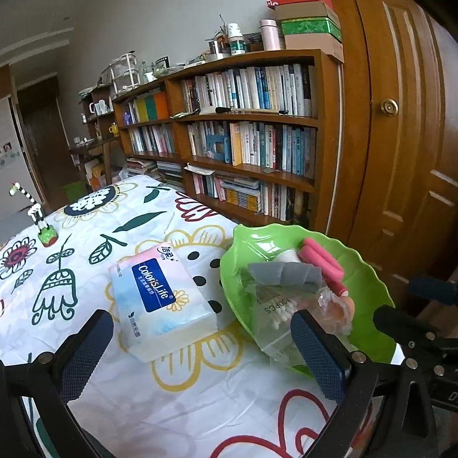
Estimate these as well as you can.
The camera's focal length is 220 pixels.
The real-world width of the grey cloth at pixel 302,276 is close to 1.0 in.
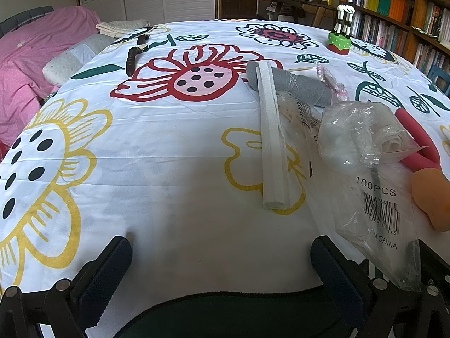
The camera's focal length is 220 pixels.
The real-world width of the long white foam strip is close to 0.7 in.
